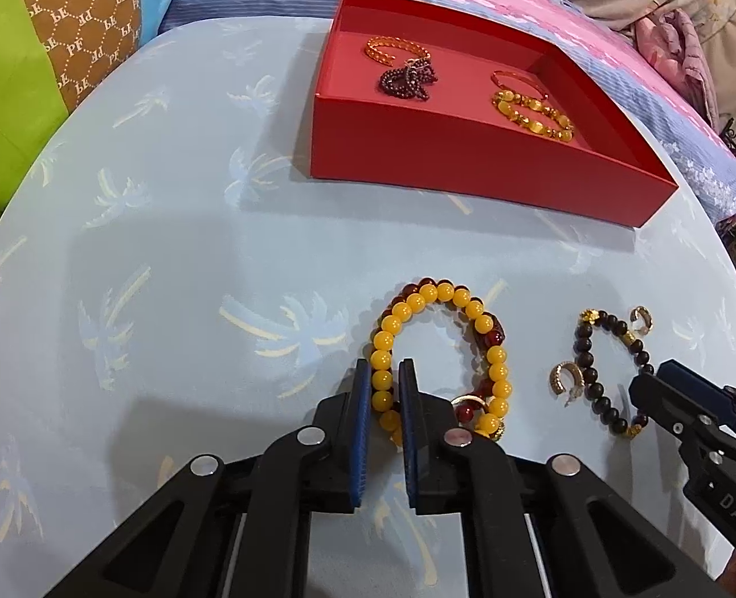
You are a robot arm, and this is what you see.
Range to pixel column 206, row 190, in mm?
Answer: About 158 mm from the camera.
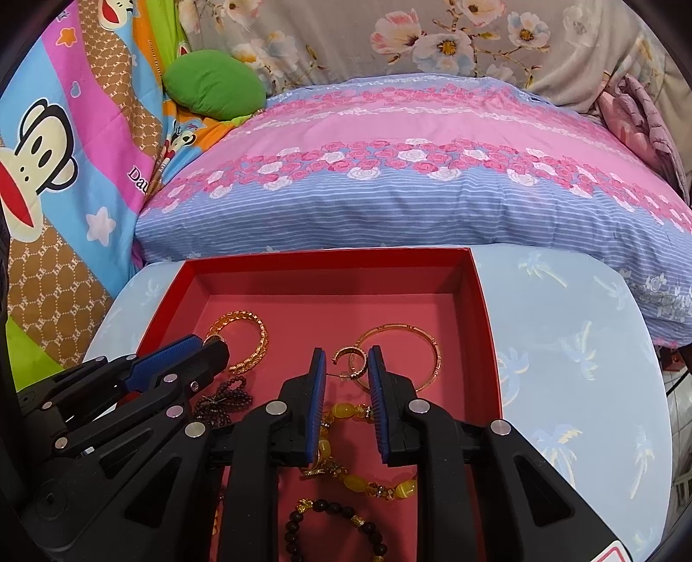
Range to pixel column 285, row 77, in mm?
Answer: About 736 mm from the camera.
